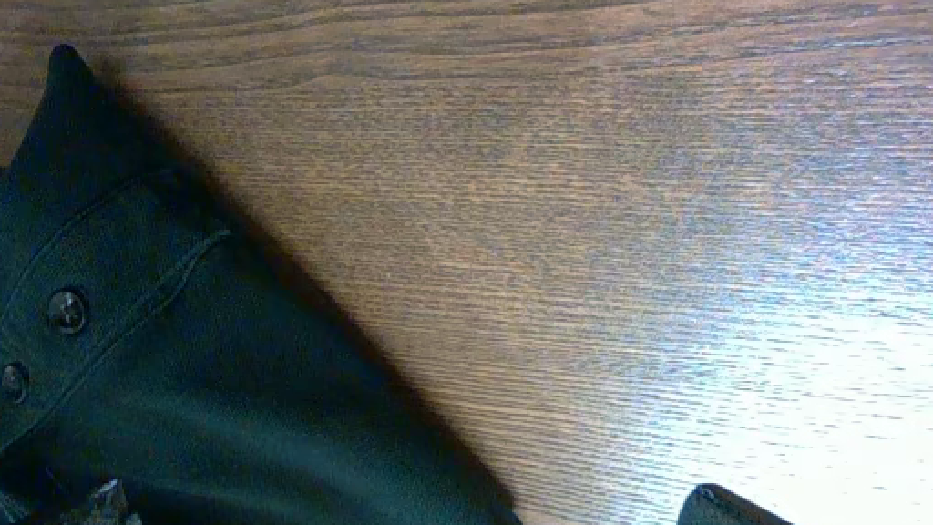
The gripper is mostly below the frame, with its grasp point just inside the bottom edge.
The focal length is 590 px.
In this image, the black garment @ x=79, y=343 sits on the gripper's left.
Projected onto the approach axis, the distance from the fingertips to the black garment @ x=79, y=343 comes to 7.6cm.
